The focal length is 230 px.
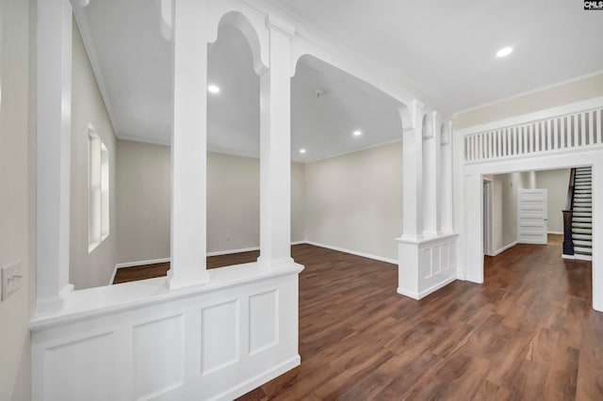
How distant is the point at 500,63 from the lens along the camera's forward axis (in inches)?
100.0

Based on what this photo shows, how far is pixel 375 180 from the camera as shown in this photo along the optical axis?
549 centimetres

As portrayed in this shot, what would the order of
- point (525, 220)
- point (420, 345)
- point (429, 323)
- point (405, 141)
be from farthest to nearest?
1. point (525, 220)
2. point (405, 141)
3. point (429, 323)
4. point (420, 345)

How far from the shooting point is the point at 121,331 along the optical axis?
1194mm

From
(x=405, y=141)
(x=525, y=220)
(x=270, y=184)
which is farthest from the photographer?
(x=525, y=220)

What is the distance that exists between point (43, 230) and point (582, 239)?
346 inches

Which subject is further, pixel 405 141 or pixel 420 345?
pixel 405 141

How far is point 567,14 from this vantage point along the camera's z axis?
6.12 ft

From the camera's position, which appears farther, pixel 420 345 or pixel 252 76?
pixel 252 76

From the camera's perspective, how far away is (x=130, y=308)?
1196 mm

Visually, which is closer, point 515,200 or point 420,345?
point 420,345

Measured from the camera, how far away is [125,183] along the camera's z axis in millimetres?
4785

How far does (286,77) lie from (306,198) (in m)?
5.95

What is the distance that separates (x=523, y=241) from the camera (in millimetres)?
7035

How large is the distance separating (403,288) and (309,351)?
186cm

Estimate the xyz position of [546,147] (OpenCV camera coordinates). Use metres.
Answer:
(3.37, -0.73, 3.13)

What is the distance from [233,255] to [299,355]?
4428 millimetres

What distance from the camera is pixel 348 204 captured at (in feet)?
20.4

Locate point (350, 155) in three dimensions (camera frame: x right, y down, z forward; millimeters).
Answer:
(1330, -1204, 6125)

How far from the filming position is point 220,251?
6.00 m

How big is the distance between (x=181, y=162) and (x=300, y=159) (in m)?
6.06

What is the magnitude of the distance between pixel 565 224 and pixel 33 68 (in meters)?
8.60

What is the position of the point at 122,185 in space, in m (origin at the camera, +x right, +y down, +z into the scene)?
(-3.72, -0.30, 4.75)
